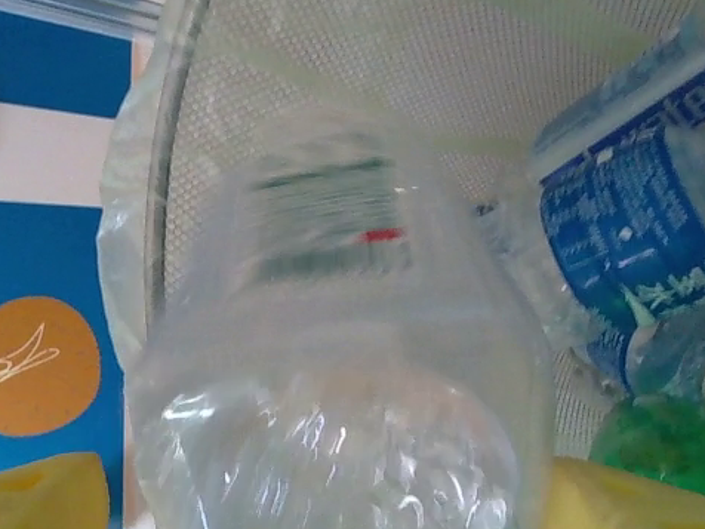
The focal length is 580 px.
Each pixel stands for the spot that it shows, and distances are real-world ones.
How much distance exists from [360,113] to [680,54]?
125mm

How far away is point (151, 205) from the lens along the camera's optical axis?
233mm

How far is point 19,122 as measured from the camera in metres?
0.621

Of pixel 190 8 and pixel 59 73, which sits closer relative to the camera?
pixel 190 8

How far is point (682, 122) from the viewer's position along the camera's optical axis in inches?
8.49

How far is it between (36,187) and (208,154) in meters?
0.500

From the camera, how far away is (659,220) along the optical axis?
0.632ft

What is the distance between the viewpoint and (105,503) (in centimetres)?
9.0

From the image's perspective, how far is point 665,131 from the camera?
0.663 feet

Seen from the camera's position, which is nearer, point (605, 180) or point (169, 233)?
point (605, 180)

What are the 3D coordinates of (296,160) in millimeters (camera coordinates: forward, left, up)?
(252, 24, 45)

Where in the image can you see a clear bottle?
(331,411)

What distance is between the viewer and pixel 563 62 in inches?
11.16

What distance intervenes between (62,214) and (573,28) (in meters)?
0.587

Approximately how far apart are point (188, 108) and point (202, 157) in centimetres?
2.0

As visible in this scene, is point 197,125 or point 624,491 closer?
point 624,491

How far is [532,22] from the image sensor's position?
0.253 metres

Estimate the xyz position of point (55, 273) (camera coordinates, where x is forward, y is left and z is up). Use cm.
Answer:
(65.2, 34.5, -1.0)
